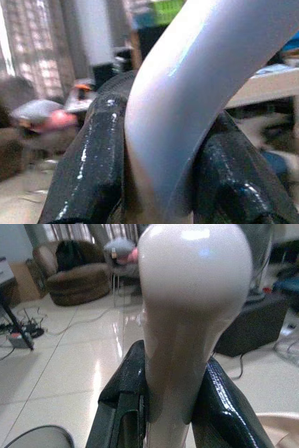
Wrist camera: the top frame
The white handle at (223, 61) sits 2.5 in from the camera.
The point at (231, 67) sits 2.5 in from the camera.
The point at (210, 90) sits 2.5 in from the camera.
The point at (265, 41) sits 2.5 in from the camera.
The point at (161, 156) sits 2.7 in from the camera.
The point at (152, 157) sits 2.7 in from the camera.
